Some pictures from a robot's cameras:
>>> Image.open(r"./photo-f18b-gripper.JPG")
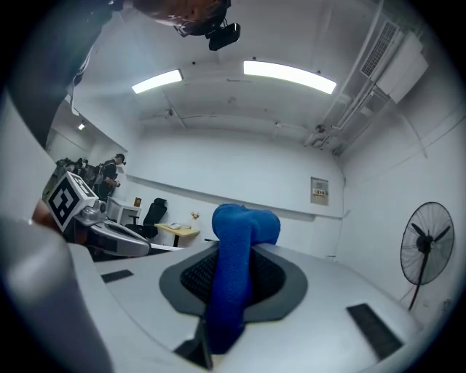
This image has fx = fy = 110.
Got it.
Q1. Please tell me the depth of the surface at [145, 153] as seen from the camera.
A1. Approximately 259 cm.

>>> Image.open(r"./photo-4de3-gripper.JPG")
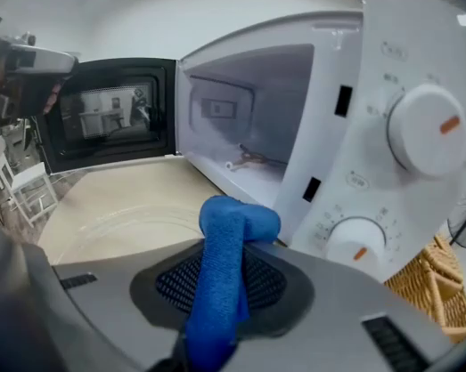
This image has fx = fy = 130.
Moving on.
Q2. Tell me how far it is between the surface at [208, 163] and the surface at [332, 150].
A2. Approximately 21 cm.

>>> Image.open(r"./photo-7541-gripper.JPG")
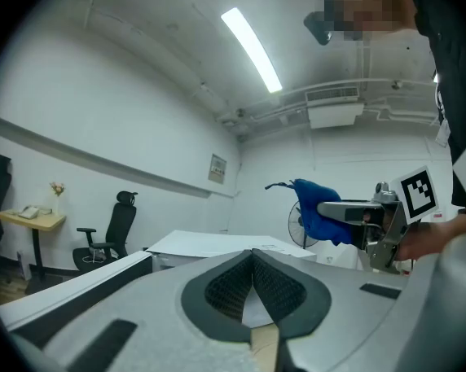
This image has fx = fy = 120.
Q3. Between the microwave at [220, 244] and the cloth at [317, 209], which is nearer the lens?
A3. The cloth.

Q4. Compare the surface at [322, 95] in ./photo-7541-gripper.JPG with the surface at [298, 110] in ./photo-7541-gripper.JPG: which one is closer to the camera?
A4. The surface at [322, 95] in ./photo-7541-gripper.JPG.

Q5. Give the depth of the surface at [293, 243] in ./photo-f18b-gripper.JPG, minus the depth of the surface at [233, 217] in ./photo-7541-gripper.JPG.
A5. -103 cm.

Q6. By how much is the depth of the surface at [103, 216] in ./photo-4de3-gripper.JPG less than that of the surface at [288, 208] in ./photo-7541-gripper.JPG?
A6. 196 cm.

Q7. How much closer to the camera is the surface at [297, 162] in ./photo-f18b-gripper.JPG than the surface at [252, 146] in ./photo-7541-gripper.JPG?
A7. 87 cm.

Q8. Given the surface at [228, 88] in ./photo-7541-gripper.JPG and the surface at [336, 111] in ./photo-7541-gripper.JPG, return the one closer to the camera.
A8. The surface at [336, 111] in ./photo-7541-gripper.JPG.

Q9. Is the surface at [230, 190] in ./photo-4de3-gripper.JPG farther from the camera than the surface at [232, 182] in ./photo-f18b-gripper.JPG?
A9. No.

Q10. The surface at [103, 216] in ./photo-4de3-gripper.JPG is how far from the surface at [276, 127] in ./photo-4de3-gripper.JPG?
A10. Approximately 47 cm.

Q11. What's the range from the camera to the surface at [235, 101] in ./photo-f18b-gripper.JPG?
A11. Approximately 192 cm.

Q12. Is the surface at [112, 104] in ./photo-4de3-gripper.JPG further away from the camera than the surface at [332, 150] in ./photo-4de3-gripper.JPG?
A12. Yes.

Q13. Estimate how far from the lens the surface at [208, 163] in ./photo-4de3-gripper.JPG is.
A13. Approximately 26 cm.

